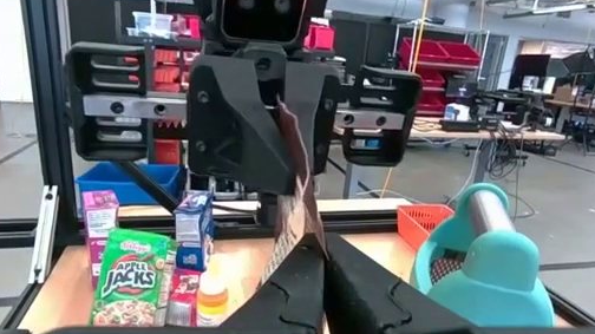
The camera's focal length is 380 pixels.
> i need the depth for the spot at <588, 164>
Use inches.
It's roughly 205 in from the lens.
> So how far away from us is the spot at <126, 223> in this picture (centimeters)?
Looks like 69 cm.
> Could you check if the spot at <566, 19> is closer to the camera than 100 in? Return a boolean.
False
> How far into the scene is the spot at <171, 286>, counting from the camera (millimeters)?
The camera is 471 mm from the spot at <171, 286>.
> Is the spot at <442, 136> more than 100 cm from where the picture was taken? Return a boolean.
True
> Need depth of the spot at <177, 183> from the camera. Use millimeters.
Looks like 2358 mm.
